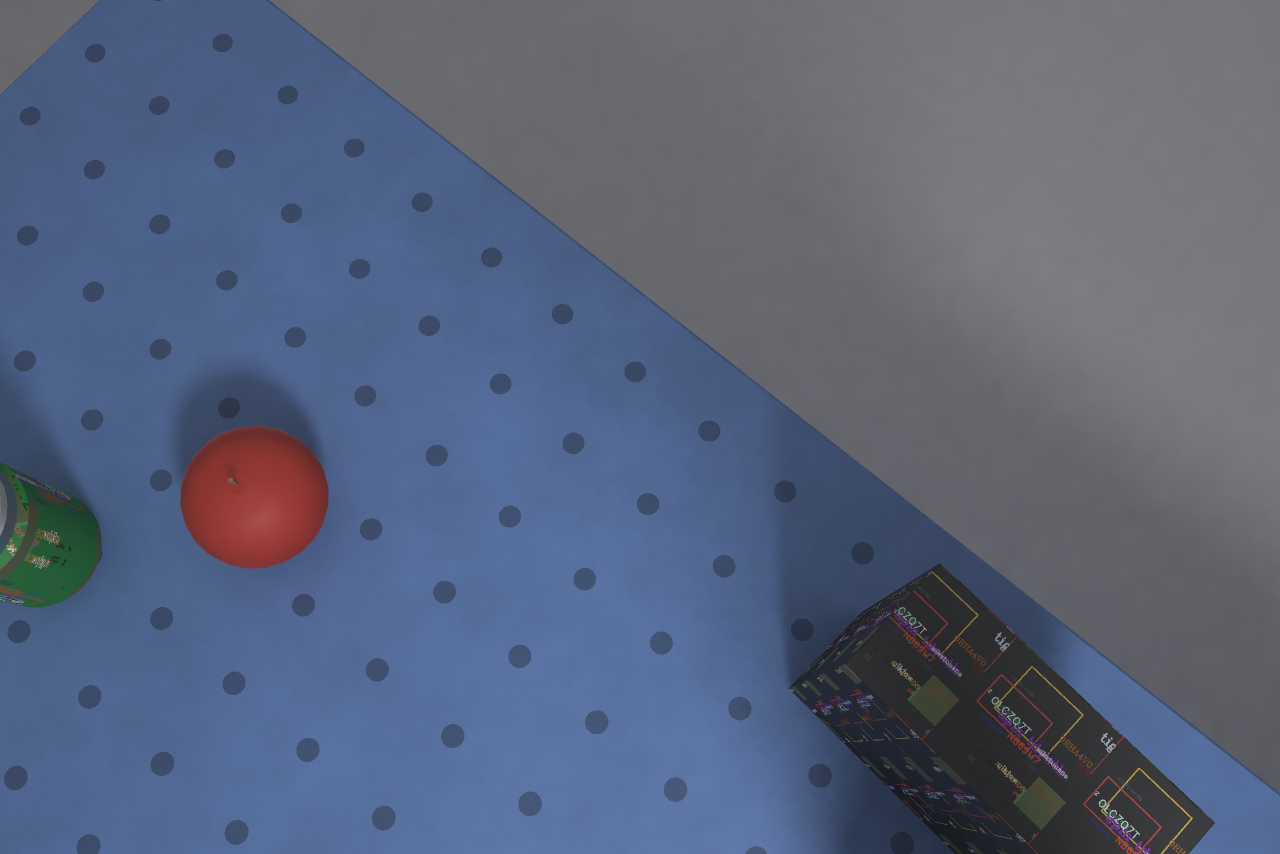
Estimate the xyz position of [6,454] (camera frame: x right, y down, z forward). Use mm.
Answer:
(-386, 17, 796)

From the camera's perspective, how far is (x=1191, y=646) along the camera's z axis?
4.820 ft

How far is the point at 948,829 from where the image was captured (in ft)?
2.26

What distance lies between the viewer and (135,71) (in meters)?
0.86

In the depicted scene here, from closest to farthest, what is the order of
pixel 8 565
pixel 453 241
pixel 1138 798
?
1. pixel 1138 798
2. pixel 8 565
3. pixel 453 241

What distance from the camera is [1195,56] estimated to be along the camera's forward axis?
1649 mm

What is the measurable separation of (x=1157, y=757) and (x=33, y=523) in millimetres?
638

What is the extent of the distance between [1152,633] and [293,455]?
1.09 meters

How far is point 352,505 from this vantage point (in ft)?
2.59

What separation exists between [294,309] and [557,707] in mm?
297

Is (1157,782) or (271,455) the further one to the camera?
(271,455)

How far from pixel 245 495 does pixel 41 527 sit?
107 mm

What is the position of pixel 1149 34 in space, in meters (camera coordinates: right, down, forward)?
(0.646, -0.498, 1.656)

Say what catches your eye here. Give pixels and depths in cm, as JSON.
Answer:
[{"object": "box", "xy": [988, 733], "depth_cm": 55.6}]

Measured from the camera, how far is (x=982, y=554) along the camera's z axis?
149.3cm

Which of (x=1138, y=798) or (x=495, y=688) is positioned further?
(x=495, y=688)

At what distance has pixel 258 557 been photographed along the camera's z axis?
2.389 ft

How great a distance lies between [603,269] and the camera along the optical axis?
82.7cm
